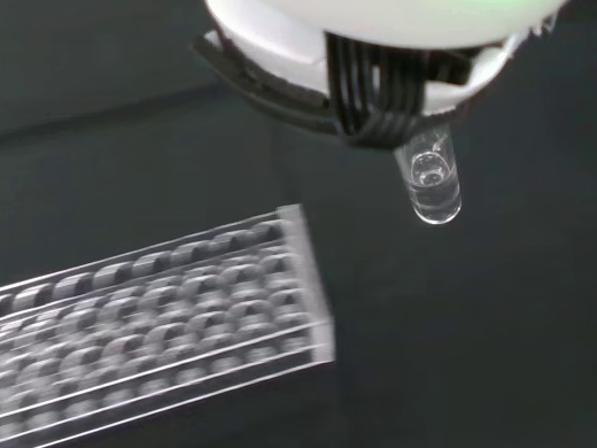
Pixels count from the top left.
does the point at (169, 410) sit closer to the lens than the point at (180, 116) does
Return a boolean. True
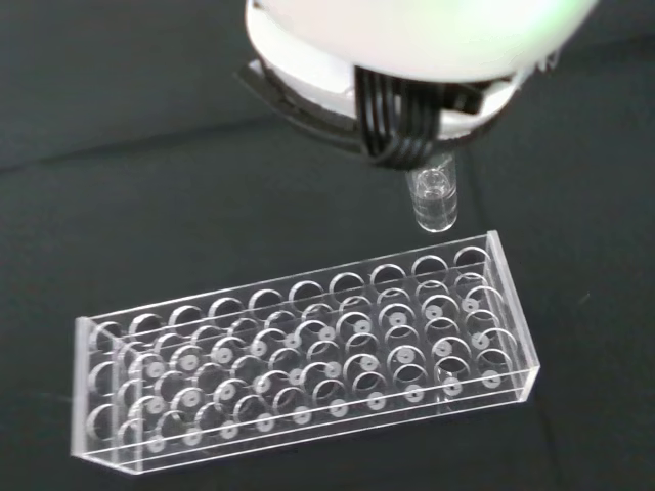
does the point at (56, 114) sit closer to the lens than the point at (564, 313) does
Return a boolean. False
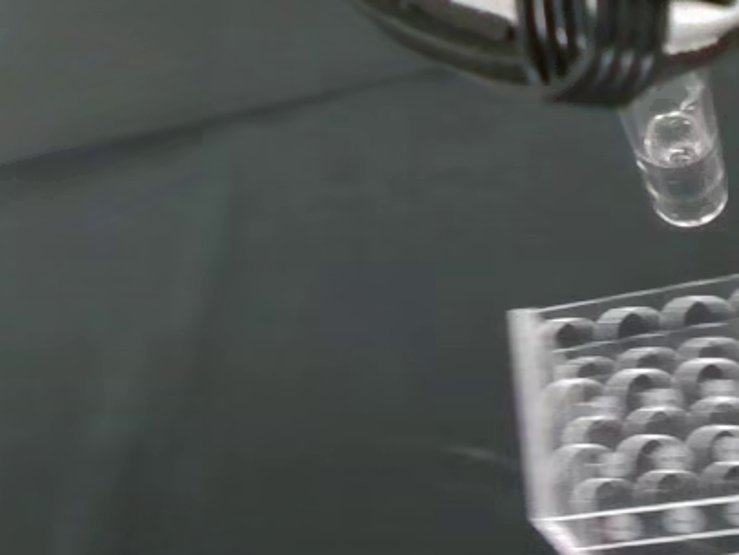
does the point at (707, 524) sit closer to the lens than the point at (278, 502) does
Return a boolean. True
